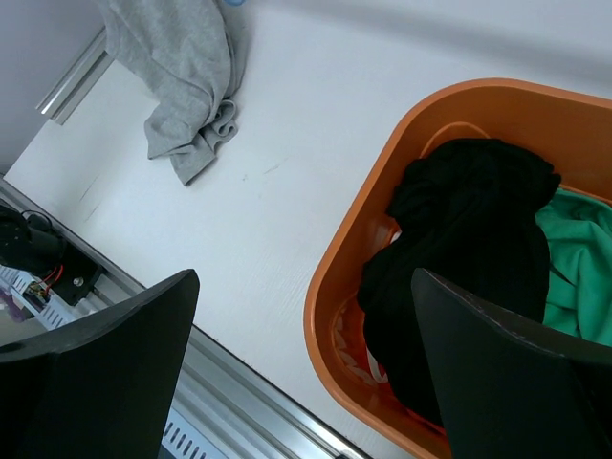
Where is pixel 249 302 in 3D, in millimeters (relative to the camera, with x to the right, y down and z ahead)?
(-73, 85, 467)

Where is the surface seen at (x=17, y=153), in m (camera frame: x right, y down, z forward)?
(-0.580, -0.162, 0.740)

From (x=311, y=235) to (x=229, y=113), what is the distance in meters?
0.238

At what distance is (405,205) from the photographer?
1.047 ft

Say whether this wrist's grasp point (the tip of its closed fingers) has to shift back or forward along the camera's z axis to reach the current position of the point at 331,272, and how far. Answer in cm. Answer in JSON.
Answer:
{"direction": "forward", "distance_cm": 12.9}

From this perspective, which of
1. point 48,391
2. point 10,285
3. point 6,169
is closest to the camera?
point 48,391

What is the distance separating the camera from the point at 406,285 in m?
0.278

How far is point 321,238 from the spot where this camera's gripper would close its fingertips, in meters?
0.320

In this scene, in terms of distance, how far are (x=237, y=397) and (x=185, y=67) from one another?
0.449m

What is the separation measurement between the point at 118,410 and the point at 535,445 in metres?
0.091

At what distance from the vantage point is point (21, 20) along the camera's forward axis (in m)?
0.659

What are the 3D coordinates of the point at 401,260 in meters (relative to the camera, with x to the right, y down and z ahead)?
(0.073, 0.020, 0.291)

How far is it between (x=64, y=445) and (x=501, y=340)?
3.66 inches

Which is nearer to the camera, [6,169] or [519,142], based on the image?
[519,142]

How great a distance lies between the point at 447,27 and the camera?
526 millimetres

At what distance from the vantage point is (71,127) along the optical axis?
0.682 meters

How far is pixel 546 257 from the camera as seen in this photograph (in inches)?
10.39

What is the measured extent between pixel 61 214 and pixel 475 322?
27.16 inches

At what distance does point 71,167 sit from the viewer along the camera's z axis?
645 mm

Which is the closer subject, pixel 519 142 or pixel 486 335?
pixel 486 335

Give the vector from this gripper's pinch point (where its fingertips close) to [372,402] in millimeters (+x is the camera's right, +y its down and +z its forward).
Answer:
(47, 101, 112)

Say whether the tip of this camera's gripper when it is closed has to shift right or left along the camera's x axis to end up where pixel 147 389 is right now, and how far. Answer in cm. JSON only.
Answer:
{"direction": "left", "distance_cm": 4.3}

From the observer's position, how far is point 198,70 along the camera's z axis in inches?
20.87

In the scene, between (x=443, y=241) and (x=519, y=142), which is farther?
(x=519, y=142)

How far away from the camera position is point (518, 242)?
0.887 ft

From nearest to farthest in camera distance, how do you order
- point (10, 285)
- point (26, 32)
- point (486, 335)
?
point (486, 335), point (10, 285), point (26, 32)

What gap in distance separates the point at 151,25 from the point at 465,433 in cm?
59.2
